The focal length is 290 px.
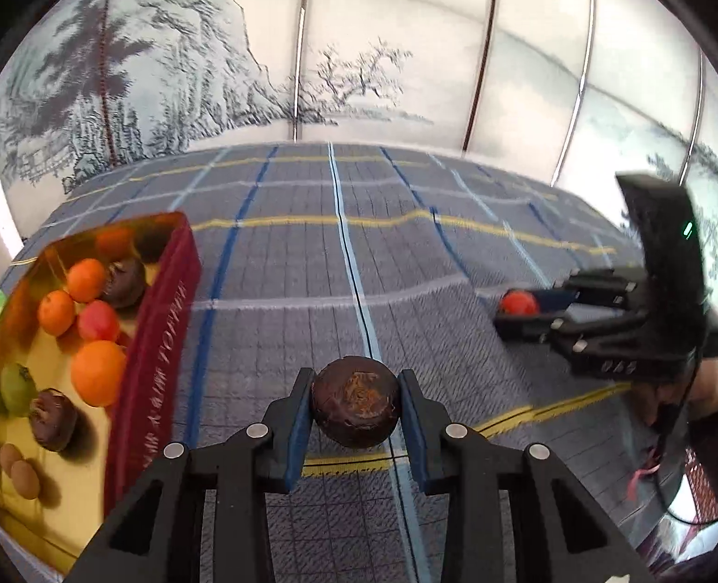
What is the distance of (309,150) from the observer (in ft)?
1.55

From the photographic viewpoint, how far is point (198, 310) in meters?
0.18

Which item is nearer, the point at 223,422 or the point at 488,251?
the point at 223,422

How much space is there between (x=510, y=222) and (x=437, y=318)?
0.25 meters

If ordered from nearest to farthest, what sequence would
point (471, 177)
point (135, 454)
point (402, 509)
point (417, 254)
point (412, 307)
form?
1. point (135, 454)
2. point (402, 509)
3. point (412, 307)
4. point (417, 254)
5. point (471, 177)

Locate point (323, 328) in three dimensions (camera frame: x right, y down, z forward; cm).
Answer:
(-2.2, 2.3, 17.7)

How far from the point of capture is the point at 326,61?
52.6 centimetres

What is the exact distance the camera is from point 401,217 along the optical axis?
0.980ft

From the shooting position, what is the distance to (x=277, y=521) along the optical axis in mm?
92

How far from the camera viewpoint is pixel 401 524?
9.6 cm

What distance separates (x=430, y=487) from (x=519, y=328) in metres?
0.14

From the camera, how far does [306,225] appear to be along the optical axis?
0.878 ft

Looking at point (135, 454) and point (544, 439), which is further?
point (544, 439)

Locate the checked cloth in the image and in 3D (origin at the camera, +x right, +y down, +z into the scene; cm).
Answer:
(360, 277), at (0.1, -1.1, 21.8)

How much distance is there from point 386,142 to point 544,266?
594 mm

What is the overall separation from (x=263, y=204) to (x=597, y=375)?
33.1cm

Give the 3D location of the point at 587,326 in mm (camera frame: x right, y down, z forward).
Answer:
(131, 18, 124)

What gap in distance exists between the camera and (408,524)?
0.314ft

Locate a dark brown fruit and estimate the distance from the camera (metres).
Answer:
(356, 401), 0.101 metres

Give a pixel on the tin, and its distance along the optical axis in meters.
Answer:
[161, 342], 0.124 meters
